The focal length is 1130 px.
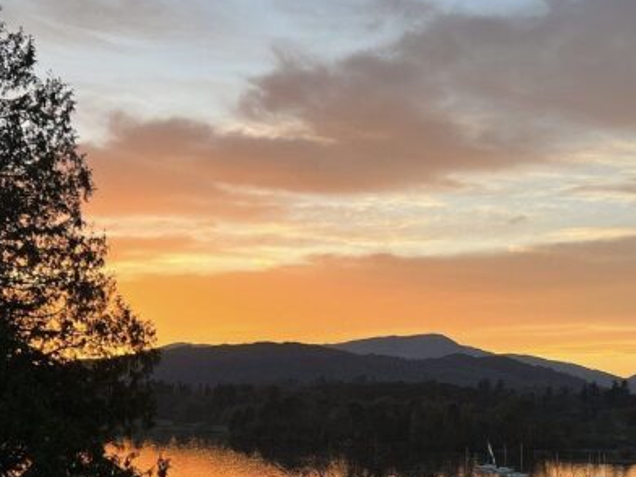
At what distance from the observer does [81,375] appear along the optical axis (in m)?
18.8

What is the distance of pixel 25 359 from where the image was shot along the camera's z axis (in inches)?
720

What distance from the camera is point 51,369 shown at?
1856 centimetres

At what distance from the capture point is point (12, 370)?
17.8 meters

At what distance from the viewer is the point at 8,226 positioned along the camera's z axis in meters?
18.8

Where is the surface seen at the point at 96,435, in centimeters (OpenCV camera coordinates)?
(-362, 323, 1836)

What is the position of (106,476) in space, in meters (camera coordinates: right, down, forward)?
(-3.40, 3.82, 17.99)

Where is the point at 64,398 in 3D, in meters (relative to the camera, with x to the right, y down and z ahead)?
(-4.15, 2.62, 18.38)

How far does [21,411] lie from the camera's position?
1720cm

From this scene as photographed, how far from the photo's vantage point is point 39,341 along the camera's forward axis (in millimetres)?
18759

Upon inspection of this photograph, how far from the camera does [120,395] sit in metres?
19.0

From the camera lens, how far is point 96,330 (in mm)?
19155
